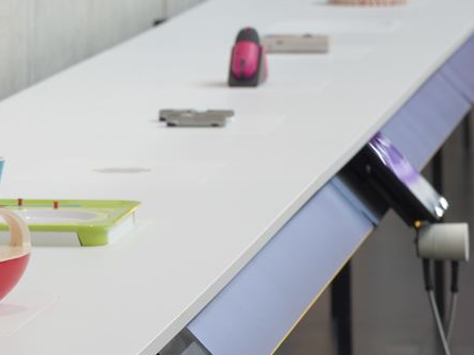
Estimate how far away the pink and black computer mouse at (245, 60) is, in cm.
372.9
